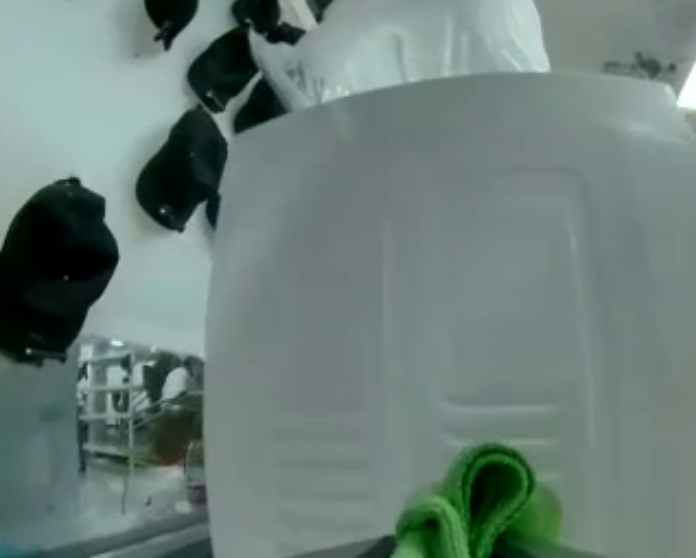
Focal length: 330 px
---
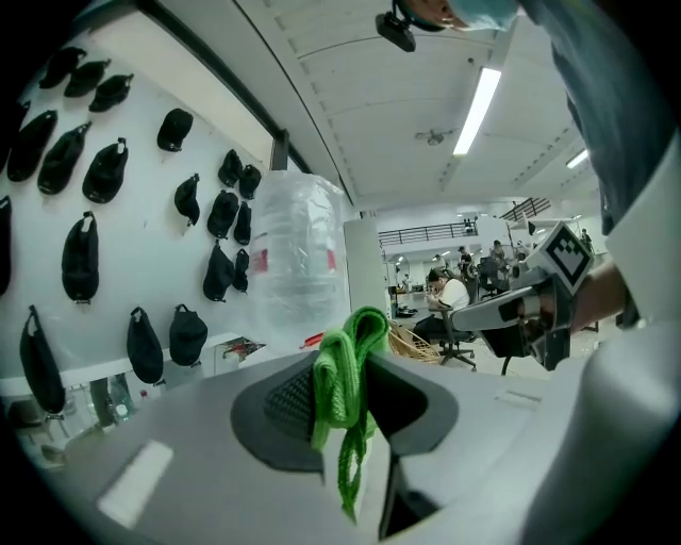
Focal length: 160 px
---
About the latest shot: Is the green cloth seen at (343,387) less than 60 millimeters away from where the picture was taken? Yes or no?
no

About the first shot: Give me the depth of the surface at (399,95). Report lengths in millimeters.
188 millimeters

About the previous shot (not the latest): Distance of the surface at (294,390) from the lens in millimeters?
149 millimeters

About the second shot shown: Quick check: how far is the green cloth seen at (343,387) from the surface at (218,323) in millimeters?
865 millimeters

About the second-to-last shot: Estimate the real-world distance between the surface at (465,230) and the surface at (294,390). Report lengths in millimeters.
106 millimeters

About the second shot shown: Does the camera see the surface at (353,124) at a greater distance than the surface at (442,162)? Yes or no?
no

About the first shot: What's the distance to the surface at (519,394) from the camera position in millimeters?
108 millimeters

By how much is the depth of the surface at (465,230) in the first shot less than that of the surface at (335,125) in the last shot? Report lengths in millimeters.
1349 millimeters

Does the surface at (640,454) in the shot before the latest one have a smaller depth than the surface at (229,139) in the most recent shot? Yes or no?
yes

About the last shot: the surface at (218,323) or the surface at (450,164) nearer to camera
the surface at (218,323)

